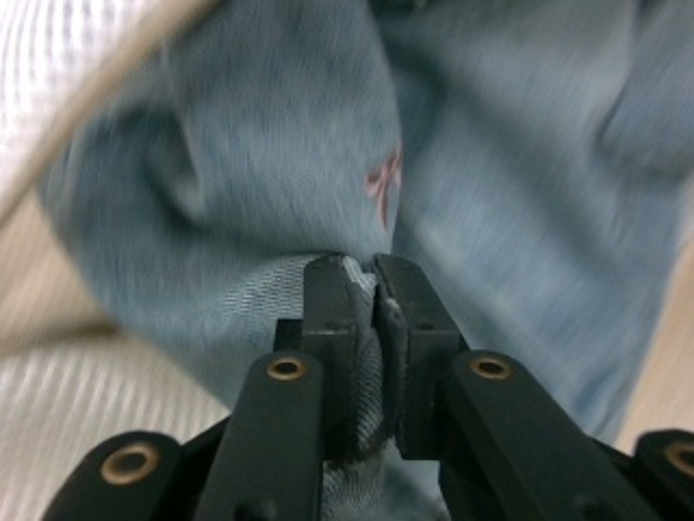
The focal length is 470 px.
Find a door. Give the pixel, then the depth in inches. Door not found
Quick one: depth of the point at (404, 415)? Roughly 2.9in
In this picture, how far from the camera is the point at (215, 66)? Roughly 3.4in
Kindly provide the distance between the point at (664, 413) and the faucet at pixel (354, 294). No faucet visible
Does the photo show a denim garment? Yep
